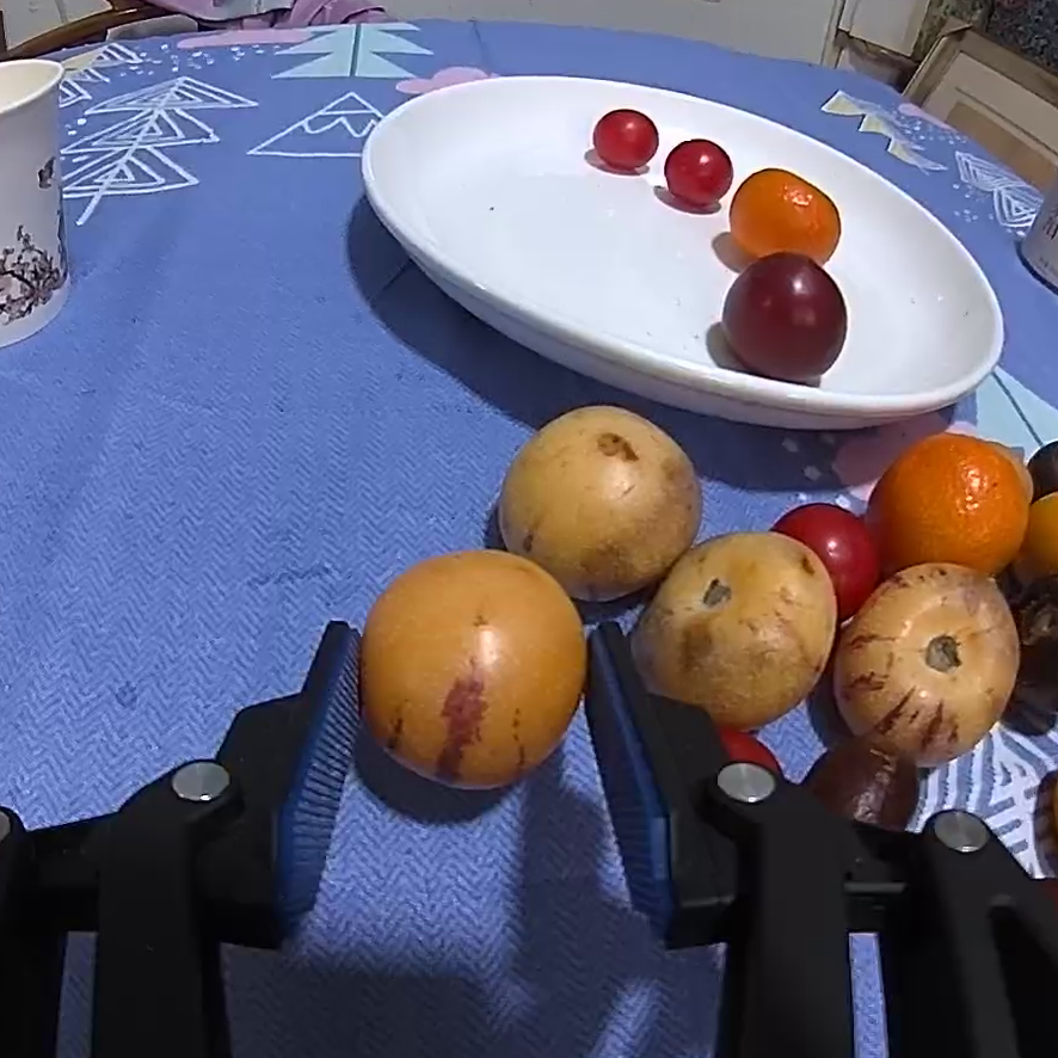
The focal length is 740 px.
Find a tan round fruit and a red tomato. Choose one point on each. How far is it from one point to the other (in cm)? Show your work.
Tan round fruit: pixel (471, 644), depth ≈ 10.8 cm
Red tomato: pixel (829, 530), depth ≈ 15.6 cm
Offset across the image ≈ 8.4 cm
Depth offset = 15.6 - 10.8 = 4.8 cm
Straight-line distance = √(offset across the image² + depth offset²) = √(8.4² + 4.8²) = 9.7 cm
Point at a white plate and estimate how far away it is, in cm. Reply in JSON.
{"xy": [577, 260], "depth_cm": 26.0}
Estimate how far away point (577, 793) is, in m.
0.13
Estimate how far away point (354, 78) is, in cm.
40.0
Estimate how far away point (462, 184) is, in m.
0.28
